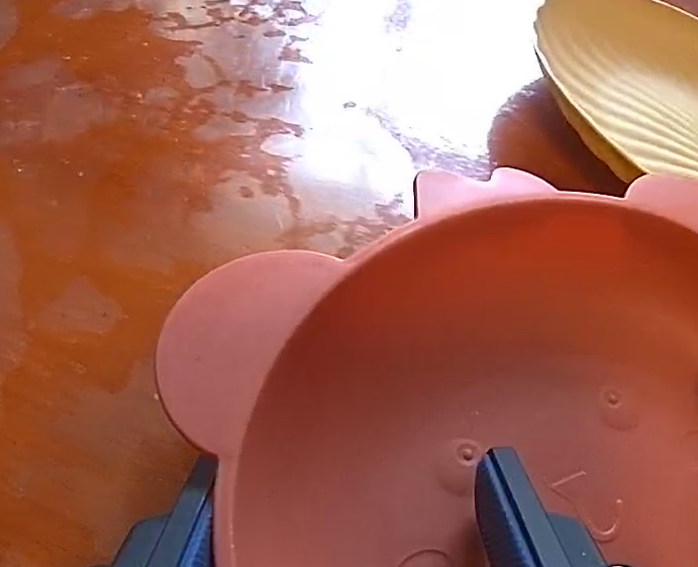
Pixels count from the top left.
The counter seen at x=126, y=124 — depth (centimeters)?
19 centimeters
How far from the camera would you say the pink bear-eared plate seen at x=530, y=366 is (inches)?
6 inches
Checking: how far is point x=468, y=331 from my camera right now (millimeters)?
139 millimeters
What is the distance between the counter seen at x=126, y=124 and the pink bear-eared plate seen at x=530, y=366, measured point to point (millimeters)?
145 millimeters
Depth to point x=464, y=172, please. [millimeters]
195 millimeters
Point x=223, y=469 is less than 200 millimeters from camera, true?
Yes
